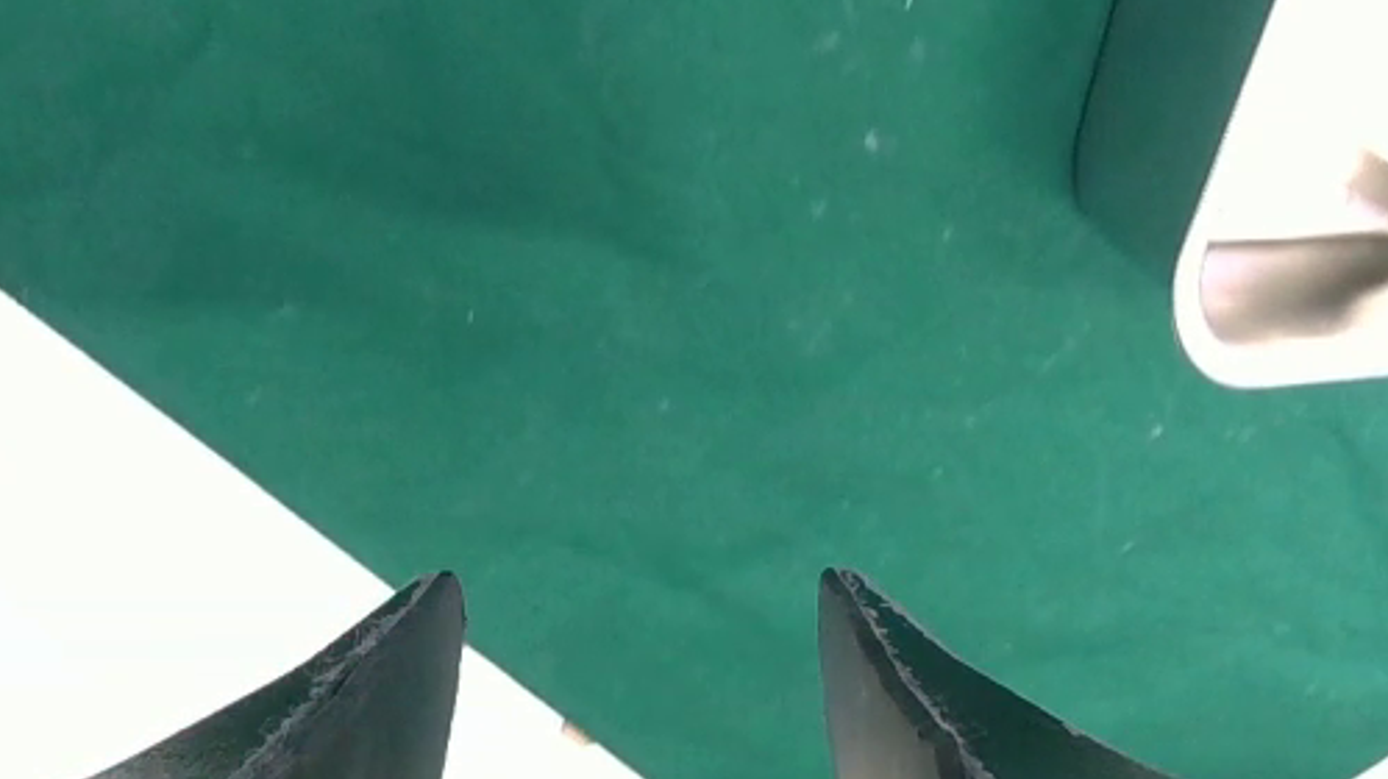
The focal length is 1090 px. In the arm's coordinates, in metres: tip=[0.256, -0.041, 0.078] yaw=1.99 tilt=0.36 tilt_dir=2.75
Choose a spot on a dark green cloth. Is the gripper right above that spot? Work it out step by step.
Dark green cloth: at (538, 132)
Going straight down, the gripper lands at: (559, 343)
Gap right in the image ≈ 0.000 m
Gap up in the image ≈ 0.041 m
Image right, in the arm's axes = (cos(yaw), sin(yaw)) = (cos(1.99), sin(1.99)) = (-0.407, 0.913)
Image up, in the arm's axes = (-sin(yaw), cos(yaw)) = (-0.913, -0.407)
Move = gap right × image right + gap up × image up = 0.000 × (-0.407, 0.913) + 0.041 × (-0.913, -0.407) = (-0.037, -0.017) m
Target = tip + move = (0.256, -0.041) + (-0.037, -0.017) = (0.219, -0.058) m
Length of the move = √((-0.037)² + (-0.017)²) = 0.041 m
Lined up (within 0.02 m)? 0.041 ≥ 0.02, so no
